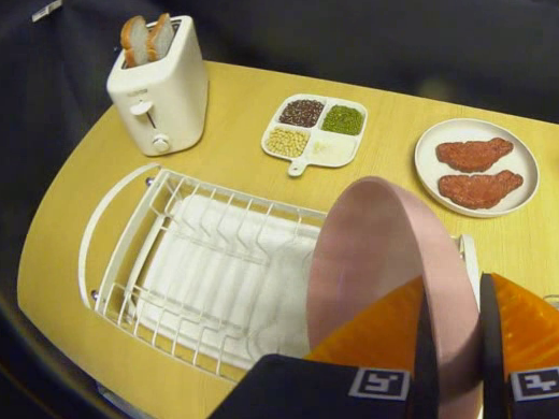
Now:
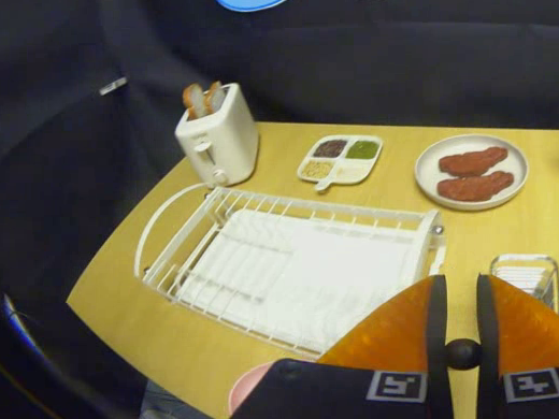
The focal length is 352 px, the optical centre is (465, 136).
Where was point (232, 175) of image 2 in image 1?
[176, 141]
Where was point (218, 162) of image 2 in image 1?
[160, 125]
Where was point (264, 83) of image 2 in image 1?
[223, 13]
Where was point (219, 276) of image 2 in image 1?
[179, 292]
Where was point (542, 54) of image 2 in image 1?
[557, 40]
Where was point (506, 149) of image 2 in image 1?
[512, 144]
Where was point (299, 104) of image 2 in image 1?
[263, 46]
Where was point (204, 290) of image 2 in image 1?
[166, 312]
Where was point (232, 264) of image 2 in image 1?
[192, 276]
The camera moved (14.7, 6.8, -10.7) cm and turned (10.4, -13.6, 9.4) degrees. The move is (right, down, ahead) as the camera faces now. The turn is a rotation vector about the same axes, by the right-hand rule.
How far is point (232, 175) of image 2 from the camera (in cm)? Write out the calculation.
Same point in image 1: (176, 141)
Lens distortion: too large to triangulate
Estimated depth ~ 58.8 cm
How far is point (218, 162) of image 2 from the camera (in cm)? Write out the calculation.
Same point in image 1: (160, 125)
Lens distortion: too large to triangulate
Estimated depth ~ 55.6 cm
